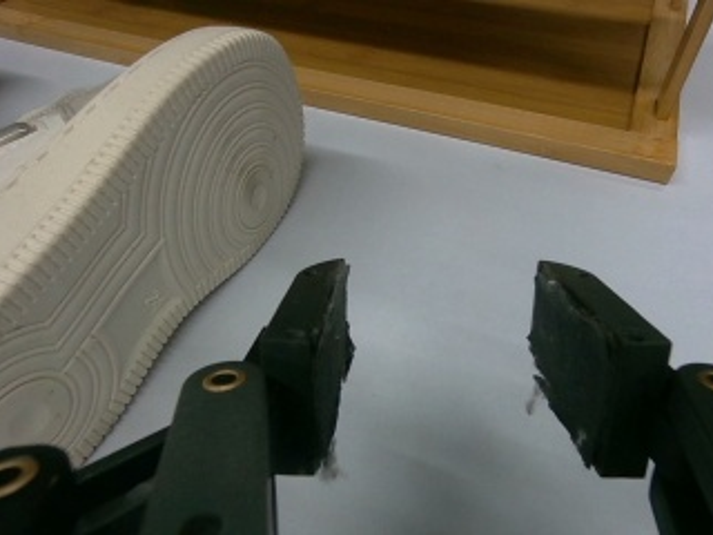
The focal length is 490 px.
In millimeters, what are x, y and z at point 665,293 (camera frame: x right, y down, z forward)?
(107, 9, 159)

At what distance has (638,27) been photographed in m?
0.283

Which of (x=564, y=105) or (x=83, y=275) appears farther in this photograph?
(x=564, y=105)

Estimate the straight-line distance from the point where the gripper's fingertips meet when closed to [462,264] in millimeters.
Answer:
68

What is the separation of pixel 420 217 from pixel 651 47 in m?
0.186

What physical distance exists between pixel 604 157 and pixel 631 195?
2.1 centimetres

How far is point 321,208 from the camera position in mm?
202

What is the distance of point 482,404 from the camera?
139 millimetres

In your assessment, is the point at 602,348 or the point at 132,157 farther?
the point at 132,157

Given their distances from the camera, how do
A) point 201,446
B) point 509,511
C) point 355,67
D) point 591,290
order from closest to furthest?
point 201,446 < point 591,290 < point 509,511 < point 355,67

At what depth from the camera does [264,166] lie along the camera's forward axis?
174 millimetres

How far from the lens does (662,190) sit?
192mm

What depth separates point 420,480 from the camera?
0.127 metres

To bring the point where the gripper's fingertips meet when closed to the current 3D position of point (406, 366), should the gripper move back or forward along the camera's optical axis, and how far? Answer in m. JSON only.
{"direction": "forward", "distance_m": 0.039}

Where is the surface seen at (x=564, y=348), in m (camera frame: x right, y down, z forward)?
(0.034, 0.013, 0.077)

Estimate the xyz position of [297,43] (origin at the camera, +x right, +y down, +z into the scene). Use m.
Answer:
(-0.035, -0.135, 0.295)

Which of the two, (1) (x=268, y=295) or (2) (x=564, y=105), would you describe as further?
(2) (x=564, y=105)

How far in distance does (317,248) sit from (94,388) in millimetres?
86

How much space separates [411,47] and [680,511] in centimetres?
27.5

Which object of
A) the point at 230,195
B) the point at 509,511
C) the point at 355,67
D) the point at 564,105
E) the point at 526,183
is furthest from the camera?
the point at 355,67

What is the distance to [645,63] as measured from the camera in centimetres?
24.6

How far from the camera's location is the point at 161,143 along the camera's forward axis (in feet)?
0.428

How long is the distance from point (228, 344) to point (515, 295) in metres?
0.098

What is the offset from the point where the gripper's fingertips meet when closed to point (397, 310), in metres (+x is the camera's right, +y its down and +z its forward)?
(-0.004, 0.008, 0.053)

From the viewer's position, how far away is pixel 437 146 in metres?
0.224

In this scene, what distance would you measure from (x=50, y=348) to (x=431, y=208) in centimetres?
13.5

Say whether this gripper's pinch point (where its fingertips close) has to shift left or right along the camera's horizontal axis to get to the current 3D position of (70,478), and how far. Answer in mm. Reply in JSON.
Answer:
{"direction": "left", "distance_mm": 51}
